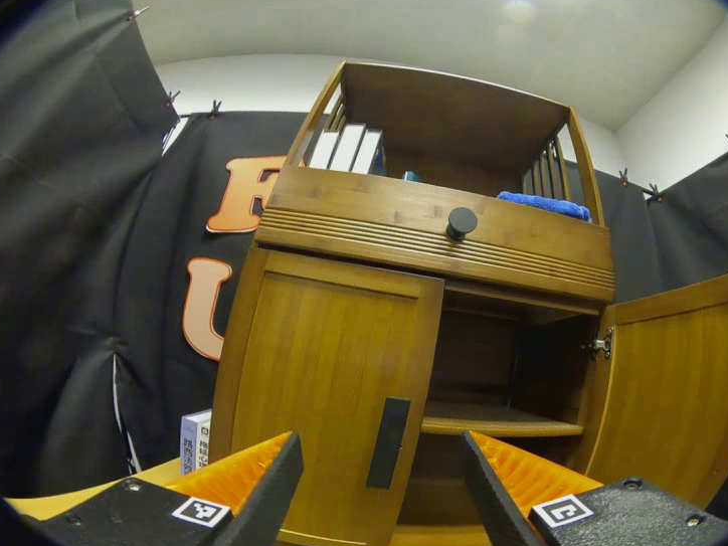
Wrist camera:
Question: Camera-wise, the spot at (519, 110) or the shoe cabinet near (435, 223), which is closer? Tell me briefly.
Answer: The shoe cabinet near (435, 223) is in front.

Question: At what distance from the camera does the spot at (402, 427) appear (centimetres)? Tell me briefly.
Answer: Approximately 35.4 centimetres.

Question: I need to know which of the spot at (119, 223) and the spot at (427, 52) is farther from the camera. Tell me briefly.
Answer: The spot at (427, 52), it's more distant.

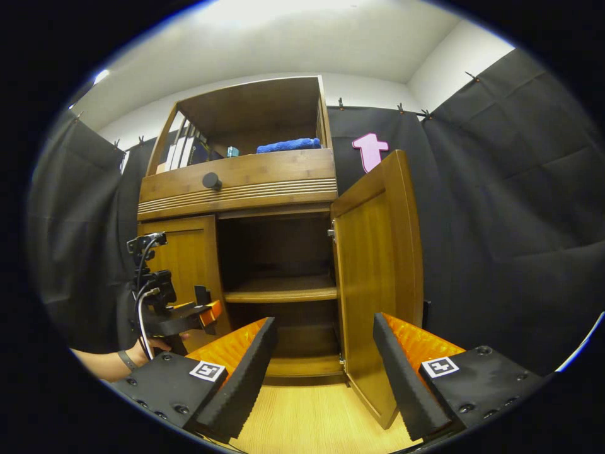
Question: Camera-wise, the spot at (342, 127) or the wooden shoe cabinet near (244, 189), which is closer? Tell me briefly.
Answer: The wooden shoe cabinet near (244, 189) is in front.

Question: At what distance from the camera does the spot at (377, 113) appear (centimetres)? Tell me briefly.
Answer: Approximately 55.2 centimetres.

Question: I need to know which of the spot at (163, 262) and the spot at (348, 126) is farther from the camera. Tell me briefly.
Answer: The spot at (348, 126), it's more distant.

